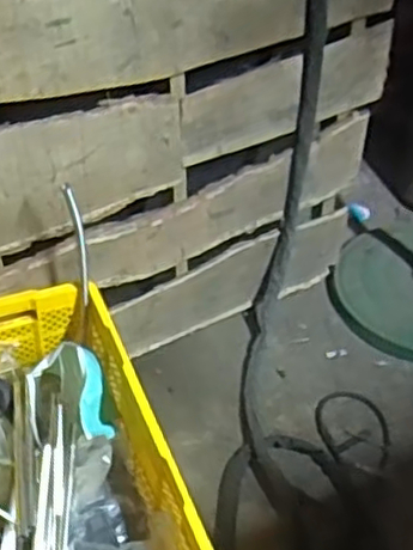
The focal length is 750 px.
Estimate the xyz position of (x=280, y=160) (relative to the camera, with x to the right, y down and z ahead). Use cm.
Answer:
(14.4, -22.4, 165.9)

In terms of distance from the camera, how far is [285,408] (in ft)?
5.680

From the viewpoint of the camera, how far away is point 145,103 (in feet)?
4.605

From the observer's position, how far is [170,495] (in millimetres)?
1224

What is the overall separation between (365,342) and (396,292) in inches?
6.25

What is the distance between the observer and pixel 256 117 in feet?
5.056

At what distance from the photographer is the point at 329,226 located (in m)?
1.916

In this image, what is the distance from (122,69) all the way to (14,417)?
648mm

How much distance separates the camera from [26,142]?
1.314 metres

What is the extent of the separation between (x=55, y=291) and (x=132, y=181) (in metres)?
0.253

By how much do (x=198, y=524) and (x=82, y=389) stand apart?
341mm

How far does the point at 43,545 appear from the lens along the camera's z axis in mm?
1227

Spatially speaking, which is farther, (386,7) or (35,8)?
(386,7)

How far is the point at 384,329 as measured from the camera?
1.939m

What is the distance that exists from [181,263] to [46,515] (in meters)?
0.648

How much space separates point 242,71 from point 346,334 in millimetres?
727

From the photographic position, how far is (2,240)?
1.372 metres

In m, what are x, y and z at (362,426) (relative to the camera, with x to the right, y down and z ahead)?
(0.347, 0.346, 1.726)

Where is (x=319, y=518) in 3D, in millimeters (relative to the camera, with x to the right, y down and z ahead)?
(228, 492, 1502)
